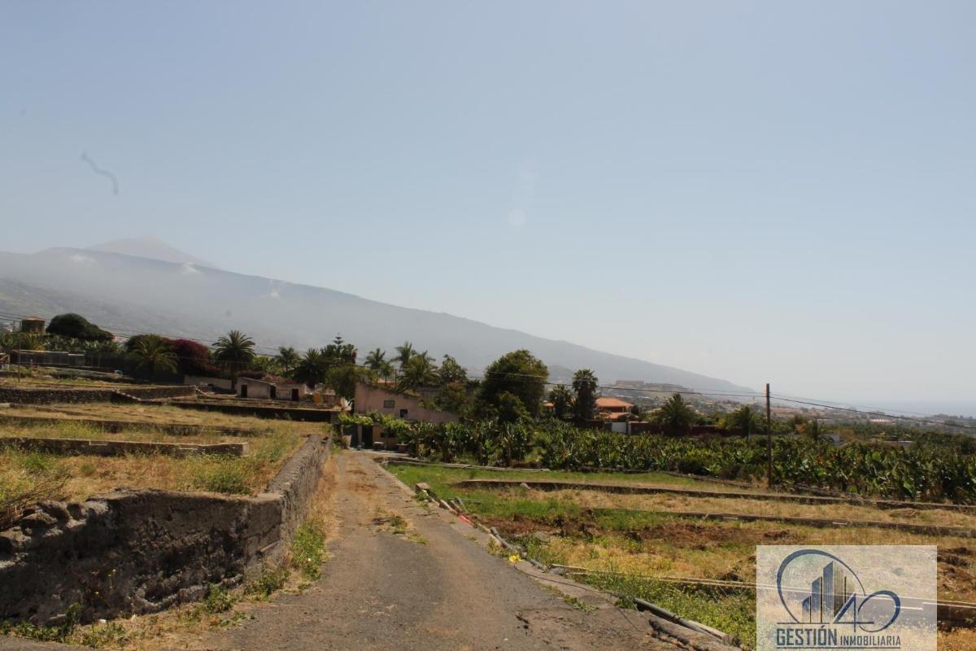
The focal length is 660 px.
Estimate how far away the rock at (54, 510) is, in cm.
608.6
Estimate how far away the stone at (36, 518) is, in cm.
587.1
